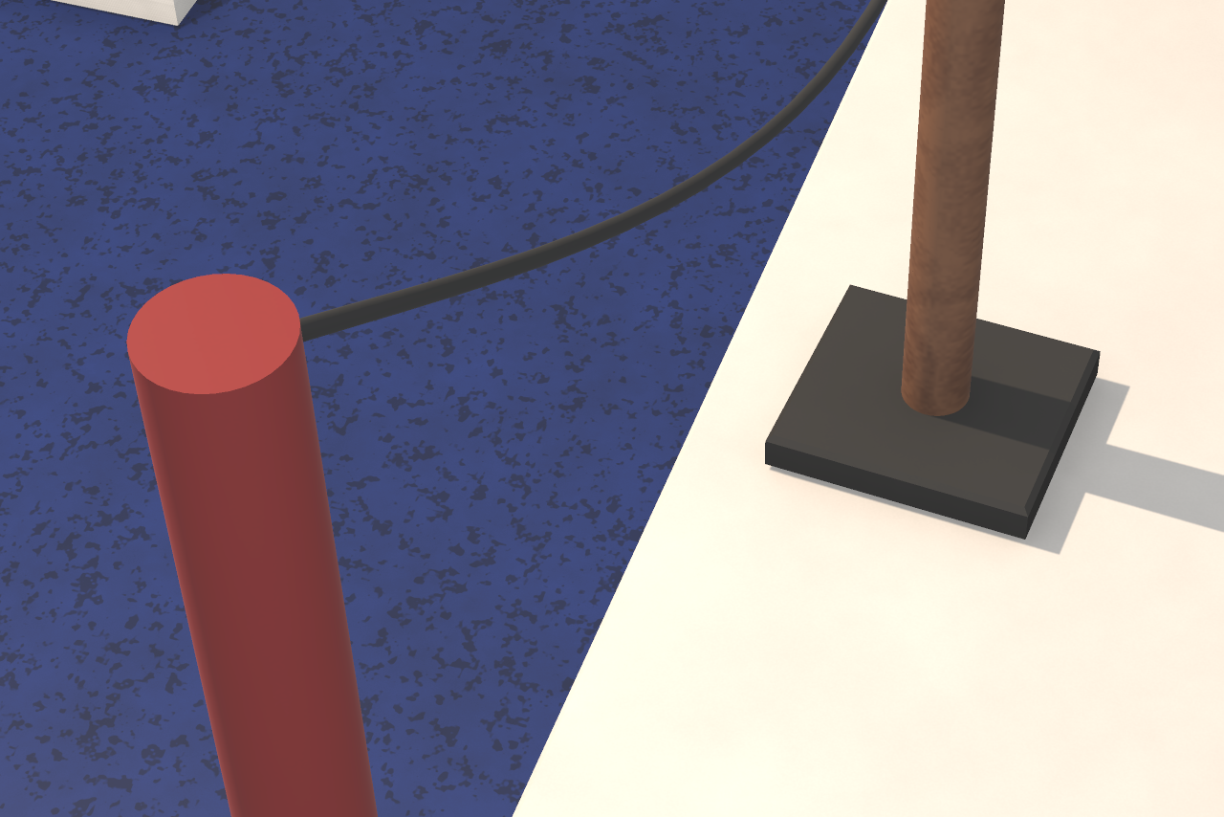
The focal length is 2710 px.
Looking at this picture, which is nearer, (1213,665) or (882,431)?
(1213,665)

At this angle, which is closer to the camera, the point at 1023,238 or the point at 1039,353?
the point at 1039,353

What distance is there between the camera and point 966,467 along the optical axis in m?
0.89

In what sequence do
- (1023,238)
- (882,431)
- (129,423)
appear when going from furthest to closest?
(129,423)
(1023,238)
(882,431)

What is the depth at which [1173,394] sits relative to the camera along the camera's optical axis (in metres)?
0.93

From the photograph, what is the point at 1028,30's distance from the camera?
3.514 ft

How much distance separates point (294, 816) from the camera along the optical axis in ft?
1.51

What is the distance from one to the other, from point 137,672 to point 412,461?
0.795 feet

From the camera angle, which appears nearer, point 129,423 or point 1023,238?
point 1023,238

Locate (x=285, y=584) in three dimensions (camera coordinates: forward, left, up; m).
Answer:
(0.419, 0.051, -0.027)

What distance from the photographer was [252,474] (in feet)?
1.31

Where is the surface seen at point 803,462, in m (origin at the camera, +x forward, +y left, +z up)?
(0.900, -0.064, -0.018)

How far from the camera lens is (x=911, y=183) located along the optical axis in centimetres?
100.9

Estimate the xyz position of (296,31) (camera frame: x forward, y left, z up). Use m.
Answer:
(2.164, 0.252, 0.302)

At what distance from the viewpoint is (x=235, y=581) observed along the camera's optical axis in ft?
1.36

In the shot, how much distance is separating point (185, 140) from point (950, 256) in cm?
130.5

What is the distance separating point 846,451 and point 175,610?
3.047ft

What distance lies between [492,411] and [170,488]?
1.45 metres

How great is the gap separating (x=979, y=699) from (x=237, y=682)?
442mm

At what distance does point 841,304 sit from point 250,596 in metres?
0.55

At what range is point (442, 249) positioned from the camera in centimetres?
197.7

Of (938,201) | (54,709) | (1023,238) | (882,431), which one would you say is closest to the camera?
(938,201)

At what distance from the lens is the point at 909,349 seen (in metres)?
0.89
